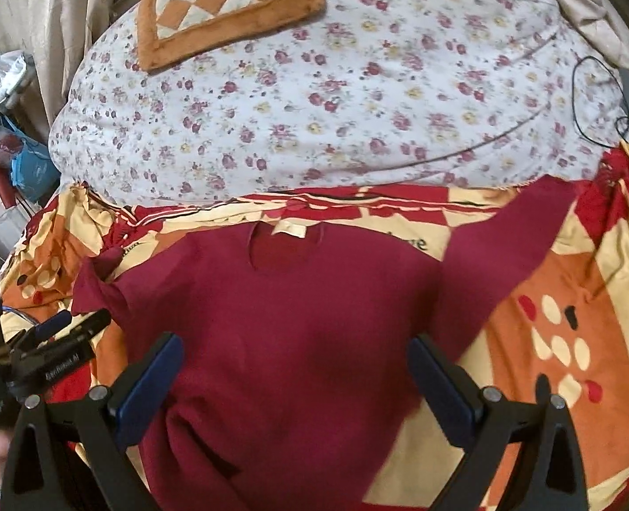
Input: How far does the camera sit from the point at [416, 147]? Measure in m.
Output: 0.371 m
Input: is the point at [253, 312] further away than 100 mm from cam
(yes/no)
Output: yes
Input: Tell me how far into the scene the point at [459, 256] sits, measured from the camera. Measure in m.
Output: 0.268 m
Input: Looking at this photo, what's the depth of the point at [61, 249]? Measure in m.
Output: 0.422 m
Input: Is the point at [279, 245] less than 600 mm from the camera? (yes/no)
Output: yes
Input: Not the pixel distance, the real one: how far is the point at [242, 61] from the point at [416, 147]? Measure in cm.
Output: 33.7 cm
